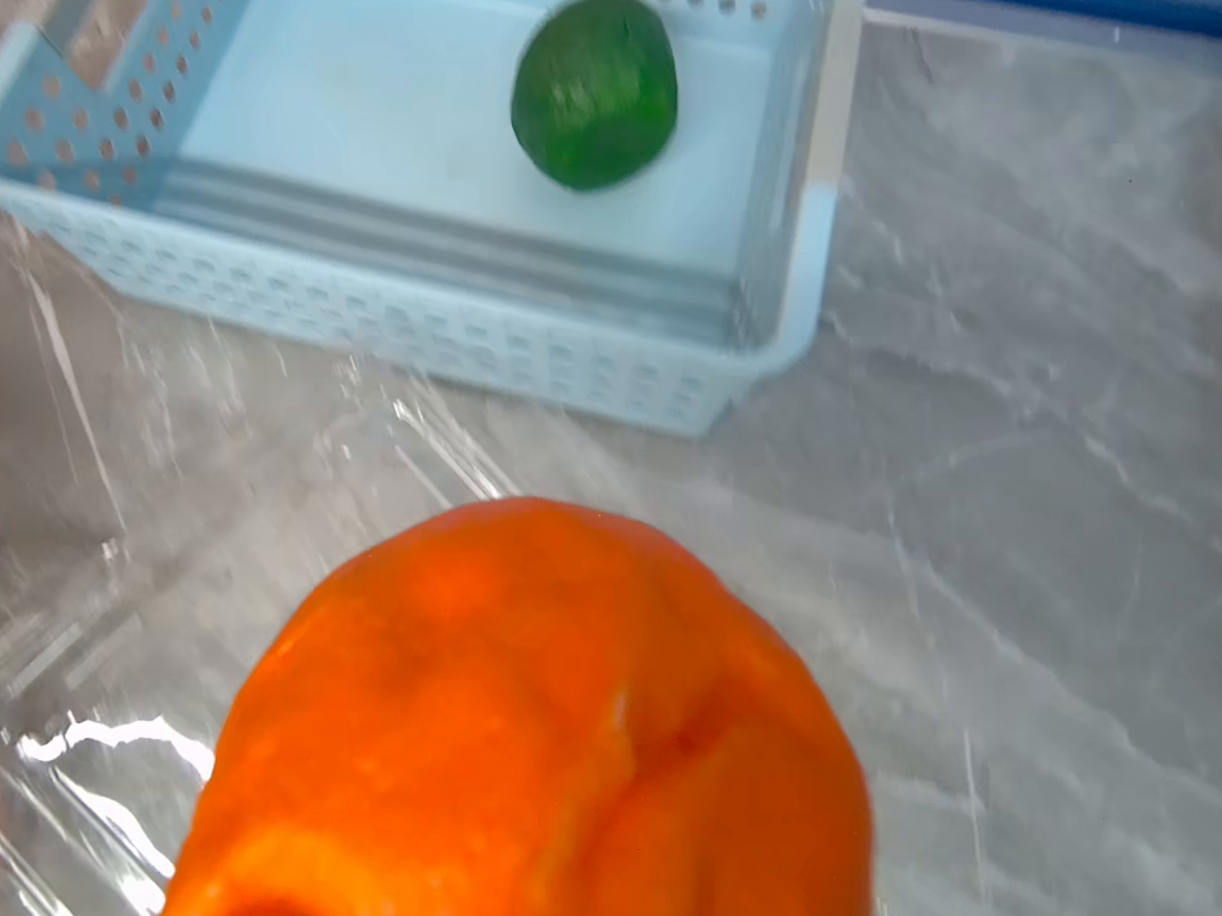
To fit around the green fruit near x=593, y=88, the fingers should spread 69 mm.
